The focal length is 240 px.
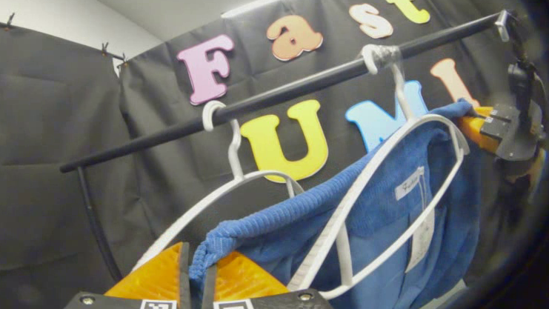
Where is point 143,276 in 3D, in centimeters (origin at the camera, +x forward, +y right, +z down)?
(8.2, -5.1, 6.6)

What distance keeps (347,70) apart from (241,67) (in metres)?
0.873

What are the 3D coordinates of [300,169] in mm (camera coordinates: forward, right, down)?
(846, 94, 61)

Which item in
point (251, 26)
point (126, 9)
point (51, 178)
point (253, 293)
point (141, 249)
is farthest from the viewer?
point (126, 9)

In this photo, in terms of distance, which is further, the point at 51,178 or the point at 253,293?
the point at 51,178

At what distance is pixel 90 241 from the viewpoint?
2.072 ft

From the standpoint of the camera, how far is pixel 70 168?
0.278 meters

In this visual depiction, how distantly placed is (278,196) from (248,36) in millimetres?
804

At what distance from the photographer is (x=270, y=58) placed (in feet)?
3.207

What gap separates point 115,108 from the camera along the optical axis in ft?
3.110

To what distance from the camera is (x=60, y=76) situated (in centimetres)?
65.7

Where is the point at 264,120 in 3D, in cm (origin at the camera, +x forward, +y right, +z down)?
(88.3, -3.7, -14.4)

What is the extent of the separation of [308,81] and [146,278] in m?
0.214

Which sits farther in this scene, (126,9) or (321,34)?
(126,9)

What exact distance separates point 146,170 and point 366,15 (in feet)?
4.218

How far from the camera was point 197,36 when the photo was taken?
998 millimetres

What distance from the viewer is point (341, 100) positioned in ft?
2.763

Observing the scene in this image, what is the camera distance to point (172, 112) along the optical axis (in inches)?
38.88

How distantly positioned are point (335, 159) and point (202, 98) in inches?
25.00

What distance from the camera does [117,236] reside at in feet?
2.458

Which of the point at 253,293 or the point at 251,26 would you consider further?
the point at 251,26

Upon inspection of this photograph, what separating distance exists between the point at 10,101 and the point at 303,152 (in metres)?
1.103

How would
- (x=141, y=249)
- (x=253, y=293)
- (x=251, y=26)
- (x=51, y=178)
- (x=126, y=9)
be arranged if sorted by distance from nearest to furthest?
(x=253, y=293) < (x=51, y=178) < (x=141, y=249) < (x=251, y=26) < (x=126, y=9)
